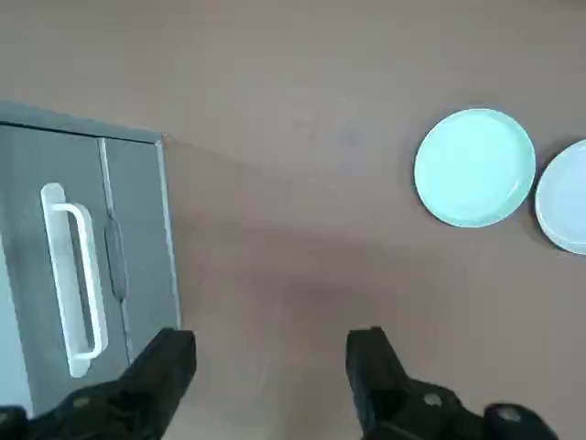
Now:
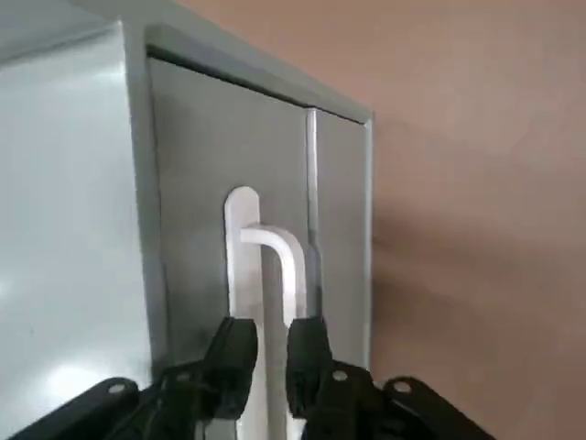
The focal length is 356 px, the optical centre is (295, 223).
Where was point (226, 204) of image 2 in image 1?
[41, 191]
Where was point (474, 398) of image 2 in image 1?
[246, 314]
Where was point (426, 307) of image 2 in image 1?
[210, 261]
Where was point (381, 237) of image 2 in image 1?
[177, 218]
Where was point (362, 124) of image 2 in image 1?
[152, 143]
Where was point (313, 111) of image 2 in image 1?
[102, 139]
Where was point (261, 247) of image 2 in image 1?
[66, 212]
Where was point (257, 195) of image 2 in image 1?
[62, 187]
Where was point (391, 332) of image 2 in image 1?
[191, 282]
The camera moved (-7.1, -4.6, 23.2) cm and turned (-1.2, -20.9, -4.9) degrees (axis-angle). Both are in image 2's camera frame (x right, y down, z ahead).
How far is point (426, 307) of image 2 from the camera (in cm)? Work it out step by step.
Same point in image 1: (210, 261)
Lens distortion: small
Without the rotation = (210, 261) rotated by (1.2, 20.9, 4.9) degrees = (339, 251)
Shift in x = 339 − 426 = -87 px
Pixels from centre = 339 − 295 = 44 px
Depth = (focal length × move right − pixels from centre × move ahead) / shift = (356 × (-7.1) − 44 × 23.2) / (-87) = (-2527.6 − 1020.8) / (-87) = -3548.4 / (-87) = 40.8 cm
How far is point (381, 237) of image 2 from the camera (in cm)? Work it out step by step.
Same point in image 1: (177, 218)
Lens distortion: small
Without the rotation = (177, 218) rotated by (1.2, 20.9, 4.9) degrees = (312, 207)
Shift in x = 312 − 381 = -69 px
Pixels from centre = 312 − 295 = 17 px
Depth = (focal length × move right − pixels from centre × move ahead) / shift = (356 × (-7.1) − 17 × 23.2) / (-69) = (-2527.6 − 394.4) / (-69) = -2922 / (-69) = 42.3 cm
